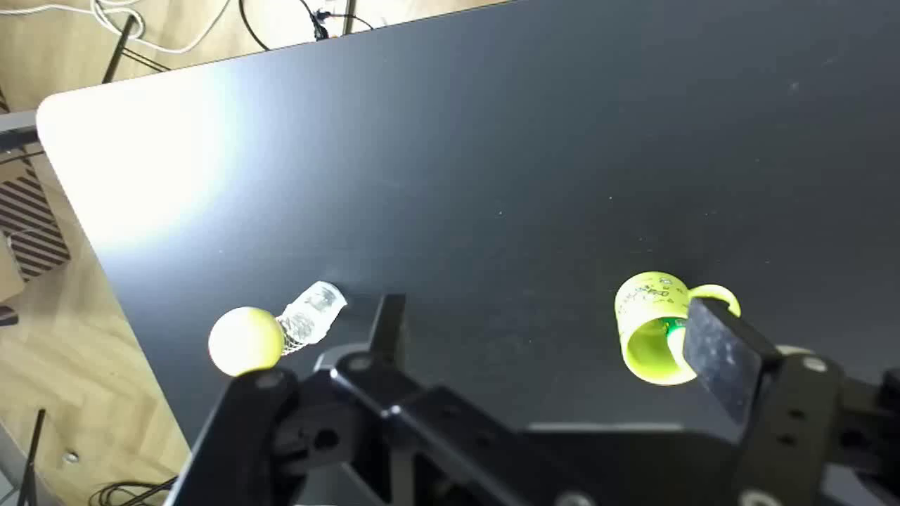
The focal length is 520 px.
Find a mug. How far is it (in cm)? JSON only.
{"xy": [650, 299], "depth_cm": 53.4}
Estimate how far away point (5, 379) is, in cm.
221.9
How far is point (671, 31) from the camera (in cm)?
48.9
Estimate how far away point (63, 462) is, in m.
2.38
